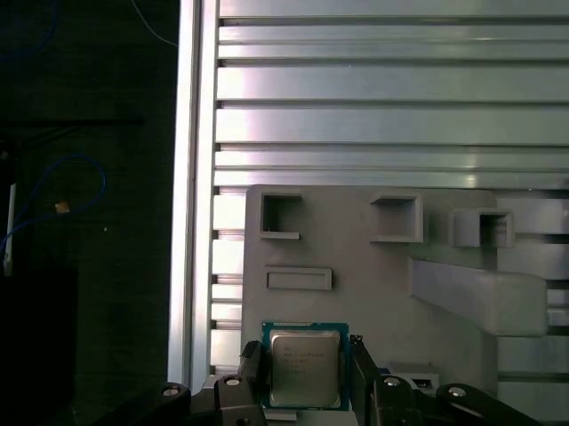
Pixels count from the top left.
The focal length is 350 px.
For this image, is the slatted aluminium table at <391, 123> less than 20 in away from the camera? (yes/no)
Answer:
Yes.
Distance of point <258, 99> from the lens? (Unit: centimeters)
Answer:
32.3
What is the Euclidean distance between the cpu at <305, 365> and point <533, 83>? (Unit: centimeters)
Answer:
33.0
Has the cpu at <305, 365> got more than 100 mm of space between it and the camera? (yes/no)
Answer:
Yes.
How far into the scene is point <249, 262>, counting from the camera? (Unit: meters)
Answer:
0.309
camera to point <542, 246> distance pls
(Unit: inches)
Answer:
12.0
